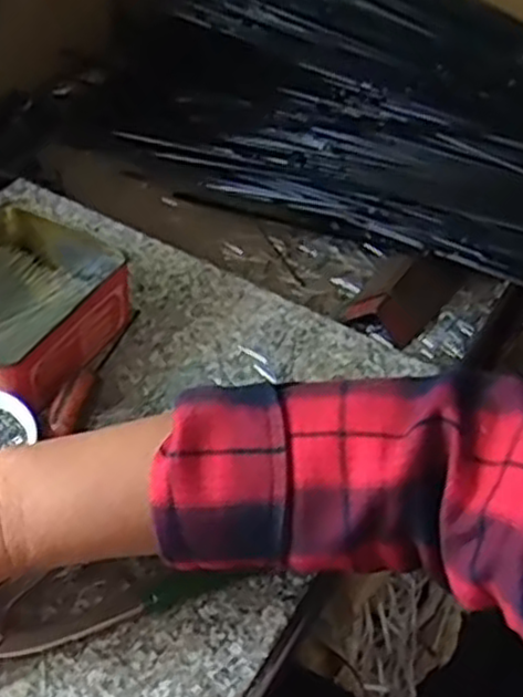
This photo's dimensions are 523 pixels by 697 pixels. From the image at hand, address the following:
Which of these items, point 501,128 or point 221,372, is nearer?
point 221,372

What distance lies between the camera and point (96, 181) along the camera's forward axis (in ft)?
2.339

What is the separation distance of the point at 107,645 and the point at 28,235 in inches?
11.44

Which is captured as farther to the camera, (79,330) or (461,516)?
(79,330)

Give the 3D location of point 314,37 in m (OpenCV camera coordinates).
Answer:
(0.043, -0.252, 0.713)

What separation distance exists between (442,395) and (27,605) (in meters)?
0.227

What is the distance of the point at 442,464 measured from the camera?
325 millimetres

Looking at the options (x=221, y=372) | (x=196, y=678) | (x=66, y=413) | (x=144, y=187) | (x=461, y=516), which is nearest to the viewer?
(x=461, y=516)

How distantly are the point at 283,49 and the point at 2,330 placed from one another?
1.175 feet

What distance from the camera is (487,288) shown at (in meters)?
0.638

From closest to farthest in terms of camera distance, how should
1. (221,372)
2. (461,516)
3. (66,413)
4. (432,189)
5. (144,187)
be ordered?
(461,516)
(66,413)
(221,372)
(432,189)
(144,187)

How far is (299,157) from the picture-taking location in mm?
680

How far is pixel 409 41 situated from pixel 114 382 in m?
0.391

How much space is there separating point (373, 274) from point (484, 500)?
0.348m

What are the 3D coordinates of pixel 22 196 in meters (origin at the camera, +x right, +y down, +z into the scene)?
(-0.182, -0.113, 0.633)

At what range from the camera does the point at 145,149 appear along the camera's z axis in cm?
72.0

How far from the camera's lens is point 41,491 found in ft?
1.077

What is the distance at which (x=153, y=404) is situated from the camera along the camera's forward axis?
1.602ft

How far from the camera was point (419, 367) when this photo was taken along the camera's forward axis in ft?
1.782

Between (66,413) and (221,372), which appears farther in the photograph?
(221,372)

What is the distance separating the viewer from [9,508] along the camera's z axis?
32.5 centimetres

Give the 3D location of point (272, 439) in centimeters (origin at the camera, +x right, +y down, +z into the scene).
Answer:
(0.5, 3.8, 33.0)

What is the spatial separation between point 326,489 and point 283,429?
0.031m
